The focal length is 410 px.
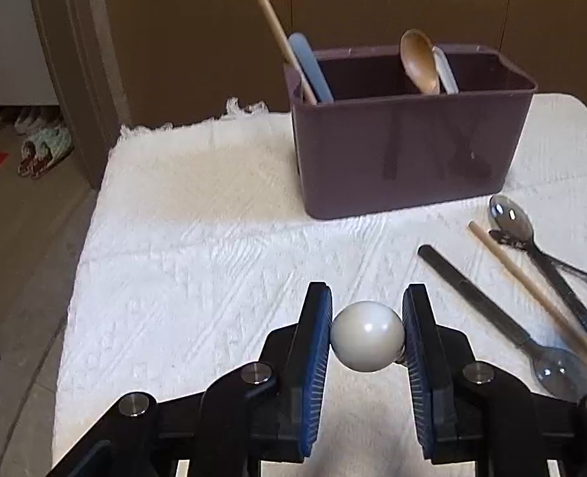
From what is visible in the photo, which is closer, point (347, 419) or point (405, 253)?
point (347, 419)

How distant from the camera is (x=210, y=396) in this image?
3.15 inches

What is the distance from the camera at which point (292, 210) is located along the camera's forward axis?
33.7 cm

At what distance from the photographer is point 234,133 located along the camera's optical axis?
1.377 ft

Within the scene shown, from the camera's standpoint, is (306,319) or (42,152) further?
(42,152)

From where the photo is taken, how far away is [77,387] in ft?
0.786

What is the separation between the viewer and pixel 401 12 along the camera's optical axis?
2.310 feet

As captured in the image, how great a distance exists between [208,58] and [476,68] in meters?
0.759

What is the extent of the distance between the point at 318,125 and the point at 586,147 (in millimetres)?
333

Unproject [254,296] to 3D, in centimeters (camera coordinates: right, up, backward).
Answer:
(-2.8, -4.1, -28.3)

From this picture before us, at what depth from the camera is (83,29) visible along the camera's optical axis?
31.96 inches

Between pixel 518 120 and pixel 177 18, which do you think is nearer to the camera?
pixel 518 120

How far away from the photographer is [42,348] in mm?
842

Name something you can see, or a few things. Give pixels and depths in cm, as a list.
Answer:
- white ball-ended utensil (368, 335): 10.8 cm

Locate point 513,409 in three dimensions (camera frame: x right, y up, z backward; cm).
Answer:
(4.0, -3.4, -6.5)

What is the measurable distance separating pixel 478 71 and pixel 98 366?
1.265 feet

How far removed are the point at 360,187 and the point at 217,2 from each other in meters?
0.722

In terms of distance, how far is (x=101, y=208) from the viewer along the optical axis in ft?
1.170
